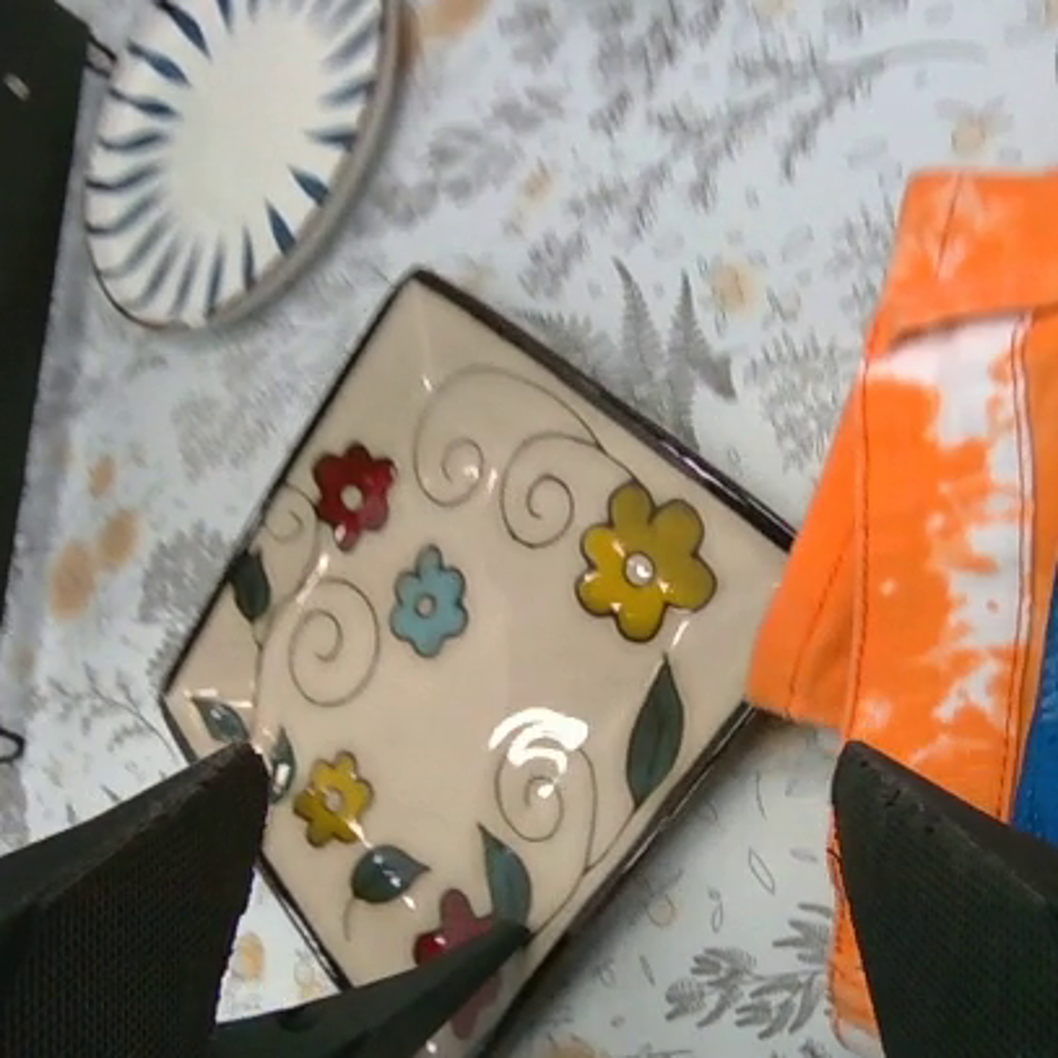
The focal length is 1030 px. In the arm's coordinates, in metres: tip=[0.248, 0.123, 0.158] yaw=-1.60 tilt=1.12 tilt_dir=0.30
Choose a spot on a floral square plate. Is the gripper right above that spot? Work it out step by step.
Floral square plate: at (482, 622)
Spot straight below the gripper: (875, 777)
Gap right in the picture ≈ -0.134 m
Gap up in the picture ≈ 0.054 m
Picture right, in the arm's axes = (cos(yaw), sin(yaw)) = (cos(-1.60), sin(-1.60)) = (-0.029, -1.000)
Picture up, in the arm's axes = (-sin(yaw), cos(yaw)) = (1.000, -0.029)
Move = gap right * picture right + gap up * picture up = -0.134 * (-0.029, -1.000) + 0.054 * (1.000, -0.029) = (0.058, 0.132) m
New position = tip + move = (0.248, 0.123) + (0.058, 0.132) = (0.306, 0.255) m
Distance to move = sqrt(0.058^2 + 0.132^2) = 0.144 m
Lined up (within 0.02 m)? 0.144 >= 0.02, so no
